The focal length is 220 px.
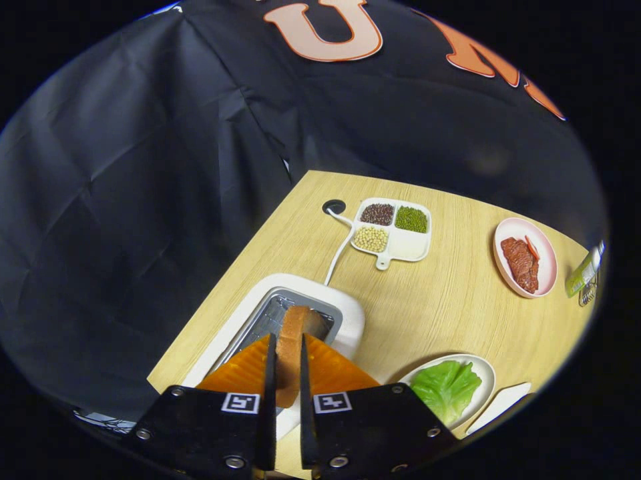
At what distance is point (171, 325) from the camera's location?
653 mm

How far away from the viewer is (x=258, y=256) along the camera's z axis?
1.523 feet

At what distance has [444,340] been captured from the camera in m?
0.27

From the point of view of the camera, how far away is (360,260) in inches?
15.86

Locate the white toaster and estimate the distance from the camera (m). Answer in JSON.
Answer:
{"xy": [349, 313], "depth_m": 0.179}

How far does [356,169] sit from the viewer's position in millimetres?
775

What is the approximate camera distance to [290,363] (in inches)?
4.10

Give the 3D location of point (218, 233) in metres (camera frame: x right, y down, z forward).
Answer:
(-0.412, -0.033, 0.823)

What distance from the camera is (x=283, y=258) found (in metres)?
0.44

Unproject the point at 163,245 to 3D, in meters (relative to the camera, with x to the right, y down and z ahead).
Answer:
(-0.536, 0.017, 0.617)

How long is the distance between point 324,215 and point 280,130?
20.72 inches

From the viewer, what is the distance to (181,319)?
0.70 meters

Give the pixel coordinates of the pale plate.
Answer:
(486, 373)

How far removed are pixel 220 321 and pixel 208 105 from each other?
0.79 meters

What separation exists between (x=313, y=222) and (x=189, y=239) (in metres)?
0.51

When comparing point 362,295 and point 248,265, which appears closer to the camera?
point 362,295

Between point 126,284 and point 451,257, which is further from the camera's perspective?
point 126,284

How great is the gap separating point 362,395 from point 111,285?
795 mm

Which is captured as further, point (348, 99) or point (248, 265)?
point (348, 99)

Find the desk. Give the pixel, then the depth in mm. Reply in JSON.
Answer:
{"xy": [443, 300], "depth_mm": 317}
